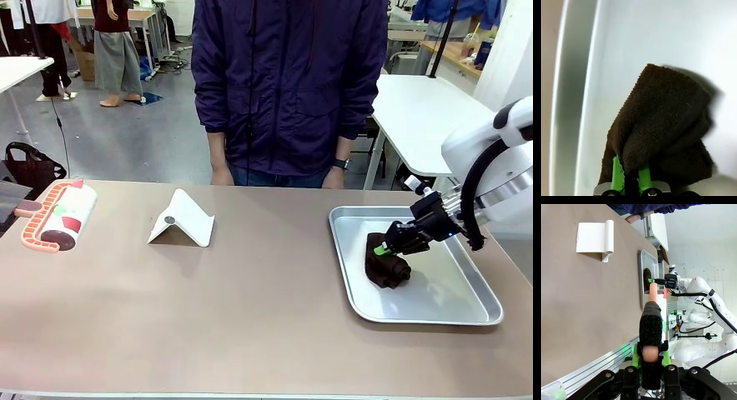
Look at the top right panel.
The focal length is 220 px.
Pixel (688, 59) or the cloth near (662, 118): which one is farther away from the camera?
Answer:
pixel (688, 59)
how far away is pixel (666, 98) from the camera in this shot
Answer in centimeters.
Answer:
13.1
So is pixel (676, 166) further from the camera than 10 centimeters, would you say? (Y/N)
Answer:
Y.
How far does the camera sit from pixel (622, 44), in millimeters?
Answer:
175
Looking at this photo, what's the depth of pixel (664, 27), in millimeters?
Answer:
154
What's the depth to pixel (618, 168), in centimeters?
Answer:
12.4
